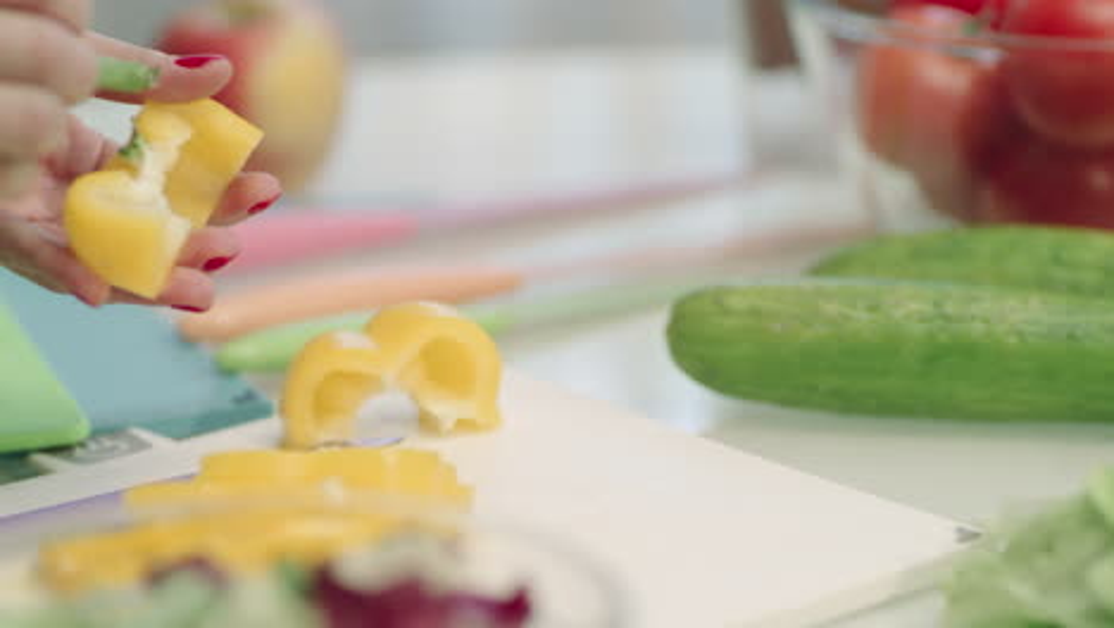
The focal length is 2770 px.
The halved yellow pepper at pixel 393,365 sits 93.2 centimetres from the camera.
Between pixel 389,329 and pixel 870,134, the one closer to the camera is pixel 389,329.
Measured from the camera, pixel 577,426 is 96.0 centimetres away.
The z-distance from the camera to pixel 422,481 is 84.3 centimetres.
